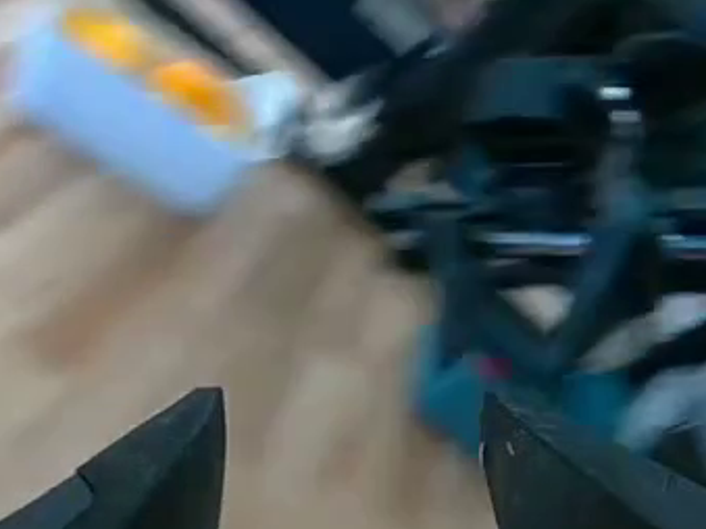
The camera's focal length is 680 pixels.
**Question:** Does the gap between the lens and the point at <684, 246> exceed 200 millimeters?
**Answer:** Yes

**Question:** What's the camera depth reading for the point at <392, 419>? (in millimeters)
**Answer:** About 548 millimeters

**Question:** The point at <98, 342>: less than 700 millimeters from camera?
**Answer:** Yes

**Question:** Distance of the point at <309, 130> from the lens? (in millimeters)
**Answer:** About 716 millimeters

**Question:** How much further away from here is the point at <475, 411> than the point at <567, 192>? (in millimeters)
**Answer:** About 204 millimeters

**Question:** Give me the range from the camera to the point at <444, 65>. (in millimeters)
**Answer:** About 624 millimeters

